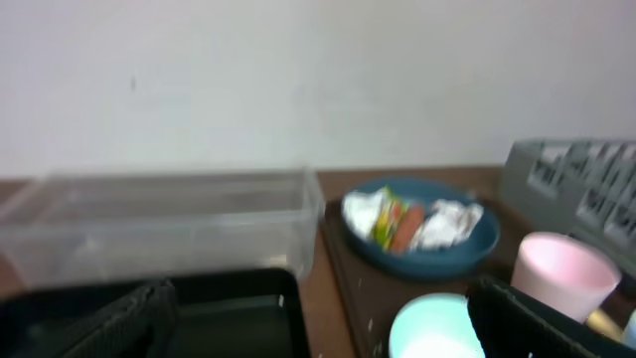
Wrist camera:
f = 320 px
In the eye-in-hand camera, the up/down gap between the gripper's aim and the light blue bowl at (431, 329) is 17.9 cm down.
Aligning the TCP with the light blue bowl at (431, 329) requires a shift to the right.
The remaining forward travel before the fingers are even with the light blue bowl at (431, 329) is 13.2 cm.
